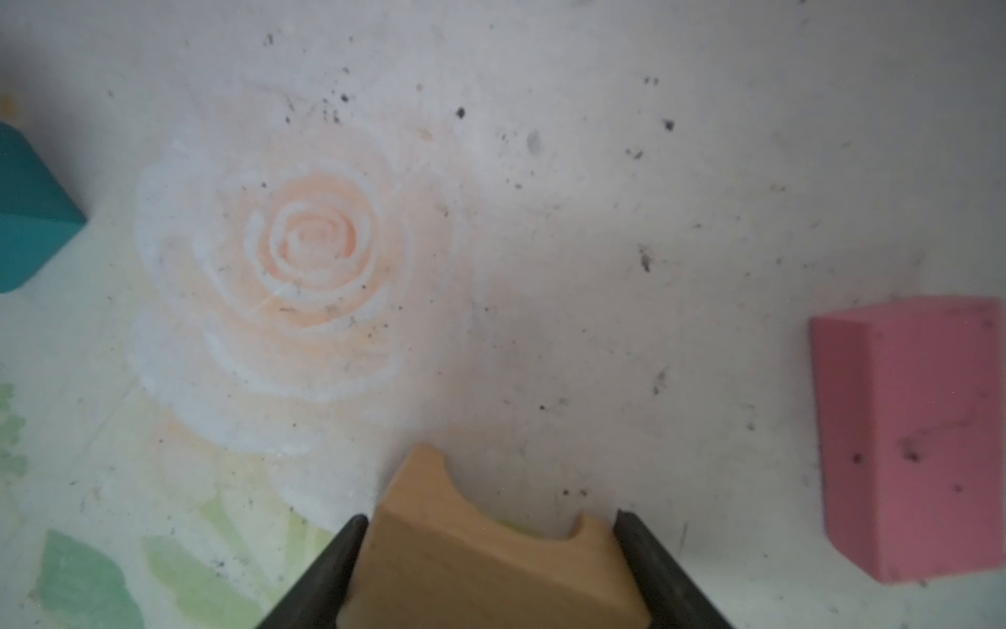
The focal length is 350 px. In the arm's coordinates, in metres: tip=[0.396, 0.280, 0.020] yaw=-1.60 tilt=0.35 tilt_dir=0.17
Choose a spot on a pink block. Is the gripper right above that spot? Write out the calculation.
Pink block: at (906, 357)
Going straight down, the gripper lands at: (490, 518)
Gap right in the picture ~ 0.094 m
Gap up in the picture ~ 0.048 m
Picture right, in the arm's axes = (cos(yaw), sin(yaw)) = (cos(-1.60), sin(-1.60)) = (-0.029, -1.000)
Picture up, in the arm's axes = (-sin(yaw), cos(yaw)) = (1.000, -0.029)
Move = gap right * picture right + gap up * picture up = 0.094 * (-0.029, -1.000) + 0.048 * (1.000, -0.029) = (0.045, -0.095) m
Goal = tip + move = (0.396, 0.280) + (0.045, -0.095) = (0.441, 0.185) m
Distance to move = sqrt(0.045**2 + (-0.095)**2) = 0.105 m
Lined up (within 0.02 m)? 0.105 >= 0.02, so no
